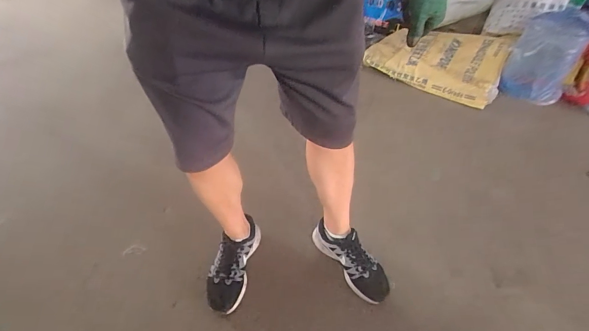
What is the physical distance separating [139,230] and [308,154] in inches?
27.37

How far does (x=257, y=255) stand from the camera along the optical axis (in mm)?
1048

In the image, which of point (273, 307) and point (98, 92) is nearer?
point (273, 307)

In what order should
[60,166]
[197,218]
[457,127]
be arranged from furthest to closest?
1. [60,166]
2. [457,127]
3. [197,218]

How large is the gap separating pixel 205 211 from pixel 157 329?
1.424 ft

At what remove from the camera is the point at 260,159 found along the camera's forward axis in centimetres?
131.2

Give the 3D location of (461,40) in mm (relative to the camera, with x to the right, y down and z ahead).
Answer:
(852, -642, 1646)

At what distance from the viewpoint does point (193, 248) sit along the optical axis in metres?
1.113

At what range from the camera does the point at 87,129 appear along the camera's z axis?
90.72 inches

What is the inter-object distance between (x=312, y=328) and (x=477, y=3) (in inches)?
72.58

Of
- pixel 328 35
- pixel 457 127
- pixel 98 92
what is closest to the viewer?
pixel 328 35

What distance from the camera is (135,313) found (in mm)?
915

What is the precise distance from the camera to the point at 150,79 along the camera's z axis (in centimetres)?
51.0

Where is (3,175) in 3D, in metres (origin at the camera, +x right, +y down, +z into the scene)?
(-1.807, 0.064, 1.996)

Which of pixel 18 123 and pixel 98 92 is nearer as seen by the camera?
pixel 18 123

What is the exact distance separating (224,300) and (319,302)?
26.1cm

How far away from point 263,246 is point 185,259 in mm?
266

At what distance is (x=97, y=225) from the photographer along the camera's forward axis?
110.6 cm

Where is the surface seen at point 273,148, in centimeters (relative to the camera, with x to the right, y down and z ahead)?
(-8.5, -7.0, 132.7)

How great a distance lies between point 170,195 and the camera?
1171 millimetres

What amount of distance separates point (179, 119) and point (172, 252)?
0.670m

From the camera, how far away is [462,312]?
922 mm
